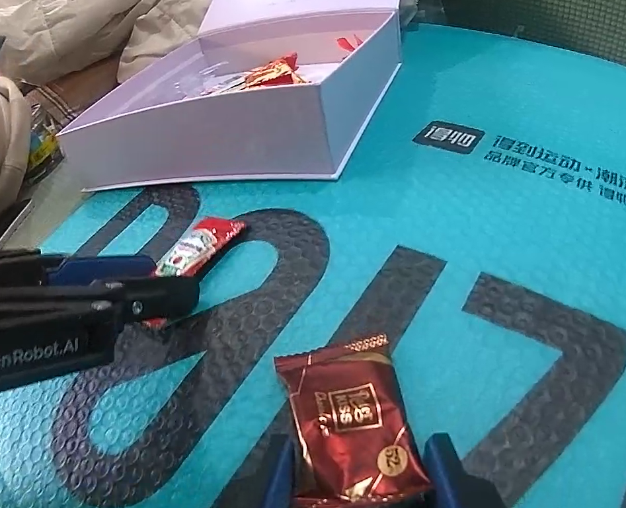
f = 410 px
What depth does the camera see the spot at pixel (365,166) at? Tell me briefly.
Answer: That's 23.9 centimetres.
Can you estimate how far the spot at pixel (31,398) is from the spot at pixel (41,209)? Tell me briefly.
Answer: approx 23.6 centimetres
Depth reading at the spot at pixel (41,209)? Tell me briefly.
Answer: Maybe 33.6 centimetres.
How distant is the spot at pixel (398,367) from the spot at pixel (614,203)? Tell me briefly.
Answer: 16.0 centimetres or so.
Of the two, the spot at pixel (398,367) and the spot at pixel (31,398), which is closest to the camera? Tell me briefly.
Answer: The spot at pixel (398,367), it seems.
